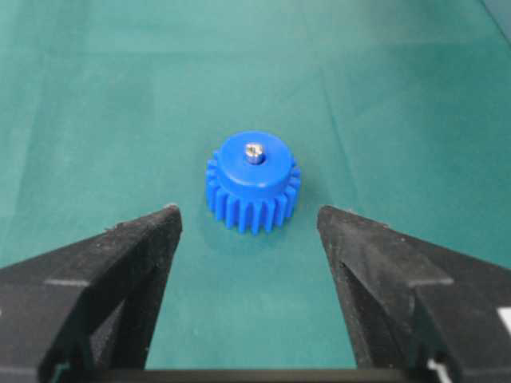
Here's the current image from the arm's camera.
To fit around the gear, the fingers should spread 6 centimeters.
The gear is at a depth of 33 centimeters.
